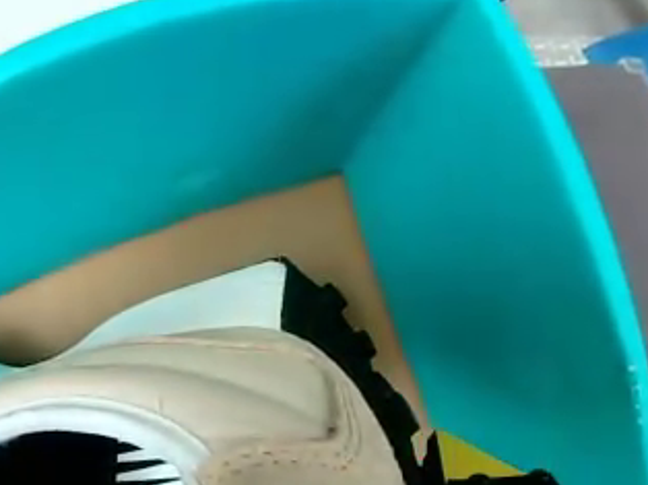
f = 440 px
> I want to know how far the surface at x=265, y=79 is from the camera.
Depth: 10.5cm.
> Calculate the distance from the surface at x=510, y=215 to the surface at x=265, y=79.
About 7.1cm, straight-line.
> Of the surface at x=498, y=351 and the surface at x=244, y=168, which has the smaller depth?
The surface at x=498, y=351 is nearer the lens.
> The surface at x=71, y=296 closer than the surface at x=541, y=376? Answer yes or no.
No.
> Depth to the surface at x=77, y=190, please.
Depth: 12.1cm.
> Give the 3D distance separating the surface at x=71, y=296 and the surface at x=541, y=376.
Around 19.4cm, point to point.
> At what distance from the camera does the surface at x=510, y=215 appear?
It's about 10.1cm away.
> dist the surface at x=77, y=190 to the surface at x=498, y=351?
I'd say 14.2cm.
